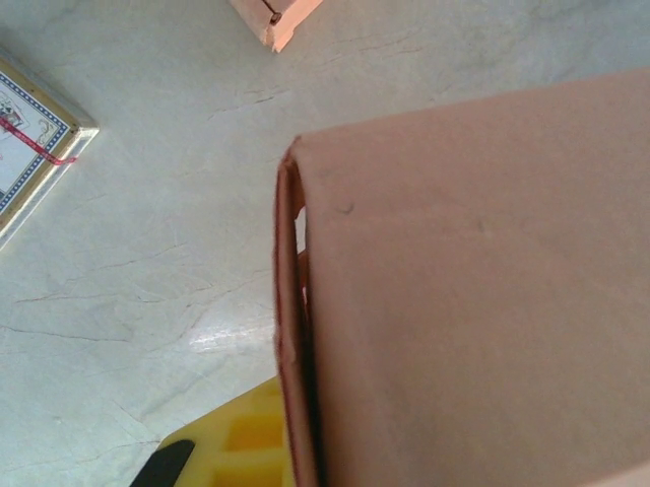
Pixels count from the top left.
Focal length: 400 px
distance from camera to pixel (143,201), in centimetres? 19.0 cm.
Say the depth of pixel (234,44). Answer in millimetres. 175 mm.
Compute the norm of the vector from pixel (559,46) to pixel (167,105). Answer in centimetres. 19.0 cm.
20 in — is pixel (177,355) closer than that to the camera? Yes.
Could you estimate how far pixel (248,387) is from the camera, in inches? 9.0 in.
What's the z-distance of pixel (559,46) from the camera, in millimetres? 194 mm.
